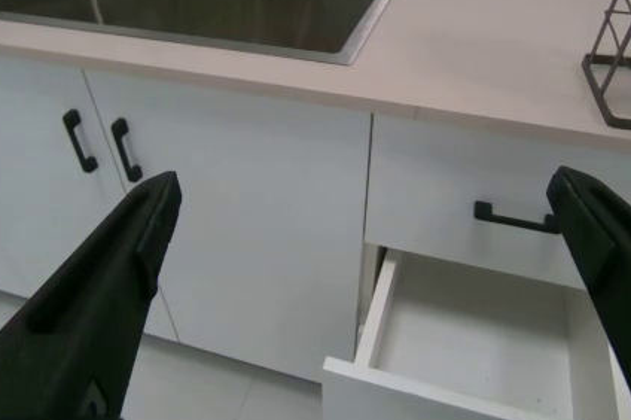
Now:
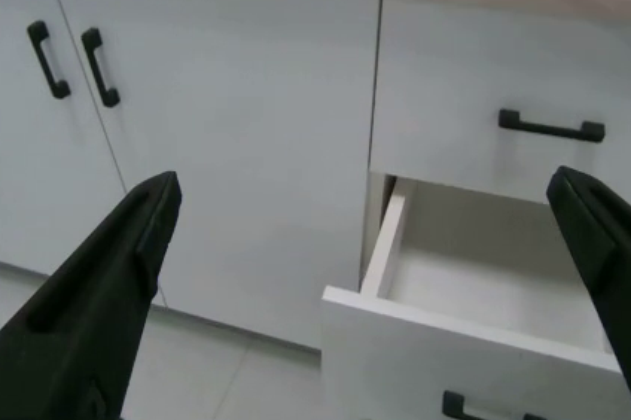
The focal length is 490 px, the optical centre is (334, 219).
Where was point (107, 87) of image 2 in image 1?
[132, 164]
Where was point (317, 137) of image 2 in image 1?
[318, 214]
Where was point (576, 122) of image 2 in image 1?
[540, 217]
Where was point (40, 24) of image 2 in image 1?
[75, 113]
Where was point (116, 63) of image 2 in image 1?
[141, 147]
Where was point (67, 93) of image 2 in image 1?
[95, 166]
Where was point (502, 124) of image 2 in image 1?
[476, 215]
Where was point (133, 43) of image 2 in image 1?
[156, 133]
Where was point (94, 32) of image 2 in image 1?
[122, 122]
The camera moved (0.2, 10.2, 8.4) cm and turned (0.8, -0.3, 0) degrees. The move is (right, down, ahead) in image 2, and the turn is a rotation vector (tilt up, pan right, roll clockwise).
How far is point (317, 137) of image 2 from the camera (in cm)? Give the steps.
Match in image 1: (318, 214)
Lens distortion: small
With the camera's turn undone = (318, 214) rotated by (-0.8, 0.3, 0) degrees = (321, 221)
Shift in y = 221 − 137 = 84 px
Pixels from centre = 221 − 219 = 2 px
Depth = (focal length × move down − pixels from centre × move ahead) ÷ shift = (490 × 10.2 − 2 × 8.4) ÷ 84 = (4998 − 16.8) ÷ 84 = 4981.2 ÷ 84 = 59.3 cm
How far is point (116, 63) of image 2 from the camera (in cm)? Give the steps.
Match in image 1: (141, 147)
Lens distortion: small
With the camera's turn undone = (141, 147) rotated by (-0.8, 0.3, 0) degrees = (144, 154)
Shift in y = 154 − 63 = 91 px
Pixels from centre = 154 − 219 = -65 px
Depth = (focal length × move down − pixels from centre × move ahead) ÷ shift = (490 × 10.2 − (-65) × 8.4) ÷ 91 = (4998 − (-546)) ÷ 91 = 5544 ÷ 91 = 60.9 cm
